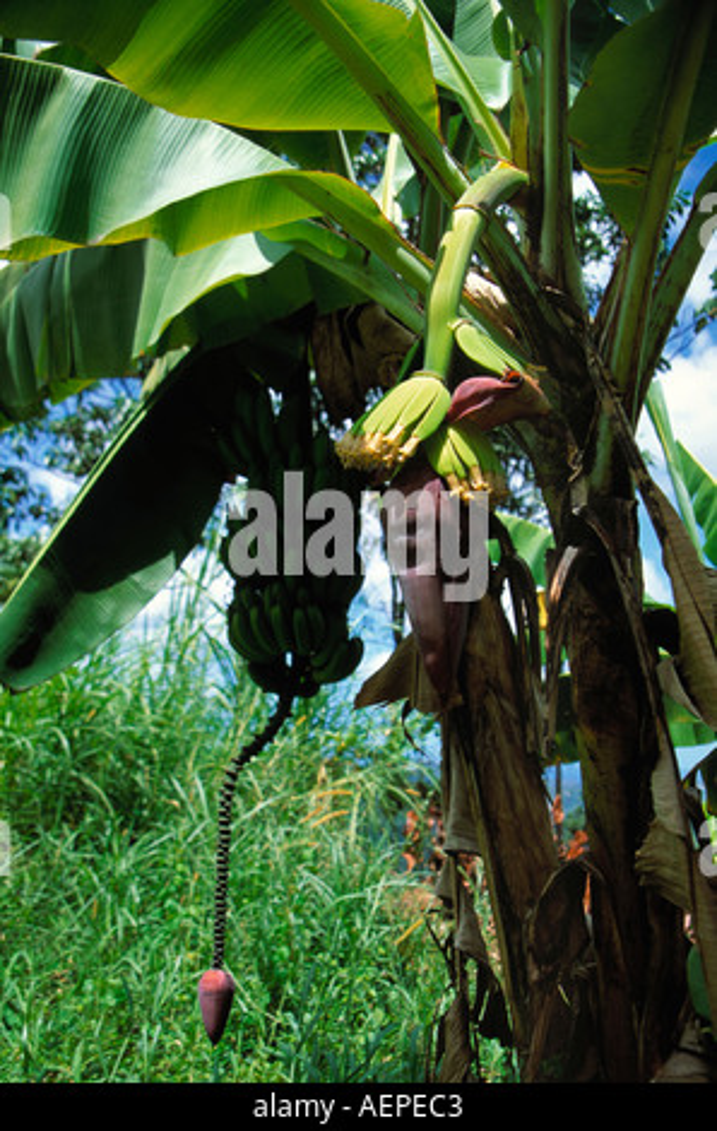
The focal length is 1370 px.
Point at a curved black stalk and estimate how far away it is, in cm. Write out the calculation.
Pixel: (227, 816)
Edges: (215, 968), (280, 696)
Apparent span = √((280 − 215)² + (968 − 696)²) = 280 px
Real span ≈ 69.5 cm
Depth = focal length × real span / apparent span = 1370 × 69.5 / 280 = 340.1 cm
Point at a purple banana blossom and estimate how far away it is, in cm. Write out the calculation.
Pixel: (424, 569)
Edges: (412, 460), (448, 706)
Apparent span = √((448 − 412)² + (706 − 460)²) = 249 px
Real span ≈ 45.1 cm
Depth = focal length × real span / apparent span = 1370 × 45.1 / 249 = 248.1 cm
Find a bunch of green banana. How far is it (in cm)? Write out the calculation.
Pixel: (287, 600)
Edges: (282, 398), (299, 694)
Apparent span = √((299 − 282)² + (694 − 398)²) = 296 px
Real span ≈ 74.5 cm
Depth = focal length × real span / apparent span = 1370 × 74.5 / 296 = 344.8 cm
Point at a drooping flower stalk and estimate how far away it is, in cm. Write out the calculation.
Pixel: (441, 316)
Edges: (376, 477), (501, 162)
Apparent span = √((501 − 376)² + (477 − 162)²) = 339 px
Real span ≈ 61.1 cm
Depth = focal length × real span / apparent span = 1370 × 61.1 / 339 = 246.9 cm
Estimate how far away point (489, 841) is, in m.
2.98
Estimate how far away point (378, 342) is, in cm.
345.0
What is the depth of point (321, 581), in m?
3.41
